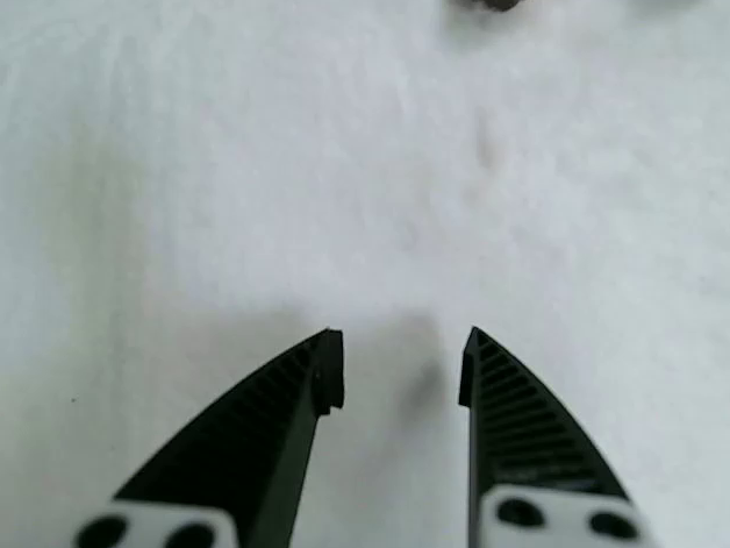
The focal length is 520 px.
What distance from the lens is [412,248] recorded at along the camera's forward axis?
14.2 centimetres

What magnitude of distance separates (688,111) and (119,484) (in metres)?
0.183

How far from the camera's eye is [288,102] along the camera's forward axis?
0.153 metres

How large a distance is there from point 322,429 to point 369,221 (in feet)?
0.189

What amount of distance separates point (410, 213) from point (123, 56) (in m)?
0.104

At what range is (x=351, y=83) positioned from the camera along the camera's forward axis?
0.151 metres

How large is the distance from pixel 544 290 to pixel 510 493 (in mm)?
69

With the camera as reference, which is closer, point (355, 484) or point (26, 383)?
point (355, 484)

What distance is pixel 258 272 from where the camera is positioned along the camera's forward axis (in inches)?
5.86

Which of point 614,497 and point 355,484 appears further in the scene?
point 355,484

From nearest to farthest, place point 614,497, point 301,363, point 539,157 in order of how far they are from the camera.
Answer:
point 614,497 → point 301,363 → point 539,157

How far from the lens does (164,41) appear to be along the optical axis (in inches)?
6.39

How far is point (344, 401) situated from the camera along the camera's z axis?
0.140 metres

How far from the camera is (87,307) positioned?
0.157 m

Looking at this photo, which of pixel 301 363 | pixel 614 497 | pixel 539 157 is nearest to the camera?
pixel 614 497

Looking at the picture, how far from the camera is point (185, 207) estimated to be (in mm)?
155

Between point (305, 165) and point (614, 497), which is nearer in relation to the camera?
point (614, 497)

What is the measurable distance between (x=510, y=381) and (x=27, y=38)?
184mm

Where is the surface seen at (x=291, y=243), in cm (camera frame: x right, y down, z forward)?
(-2.1, -0.9, 14.8)

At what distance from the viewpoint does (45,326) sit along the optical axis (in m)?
0.159

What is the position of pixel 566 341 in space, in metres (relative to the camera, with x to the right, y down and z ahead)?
(0.051, 0.017, 0.132)

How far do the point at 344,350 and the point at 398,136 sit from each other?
0.061 metres

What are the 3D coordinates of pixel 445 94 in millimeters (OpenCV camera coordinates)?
(22, -50, 145)
